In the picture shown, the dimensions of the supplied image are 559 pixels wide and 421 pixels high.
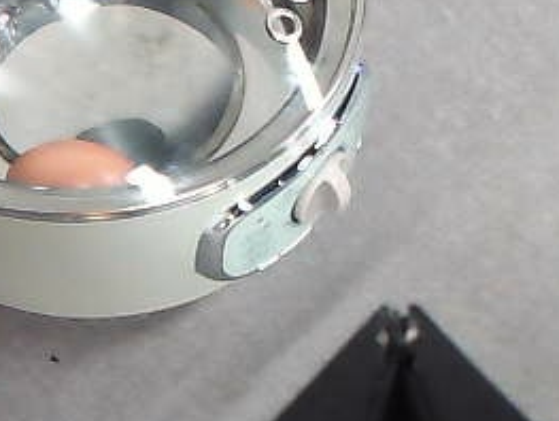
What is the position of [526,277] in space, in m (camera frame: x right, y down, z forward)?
(0.137, 0.038, 0.530)

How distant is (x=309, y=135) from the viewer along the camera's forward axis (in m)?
0.415

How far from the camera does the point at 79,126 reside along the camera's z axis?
526 millimetres

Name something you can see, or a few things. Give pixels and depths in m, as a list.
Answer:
- egg [66, 162]: 0.437 m

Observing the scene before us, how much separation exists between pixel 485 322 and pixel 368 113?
0.140m

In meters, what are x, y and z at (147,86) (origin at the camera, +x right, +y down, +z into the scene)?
(-0.073, -0.070, 0.548)

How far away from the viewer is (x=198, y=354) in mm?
505

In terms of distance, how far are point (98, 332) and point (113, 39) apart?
0.551 feet

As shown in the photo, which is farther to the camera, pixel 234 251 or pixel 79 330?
pixel 79 330

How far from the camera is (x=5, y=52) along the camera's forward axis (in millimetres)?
542

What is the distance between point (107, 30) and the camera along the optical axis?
0.563 meters

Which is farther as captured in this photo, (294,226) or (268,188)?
(294,226)

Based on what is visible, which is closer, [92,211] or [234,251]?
[92,211]

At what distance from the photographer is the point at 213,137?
50.8 cm

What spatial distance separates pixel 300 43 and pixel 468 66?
6.36 inches

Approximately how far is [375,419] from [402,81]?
1.609 ft

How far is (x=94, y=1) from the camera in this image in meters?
0.396

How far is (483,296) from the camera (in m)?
0.525
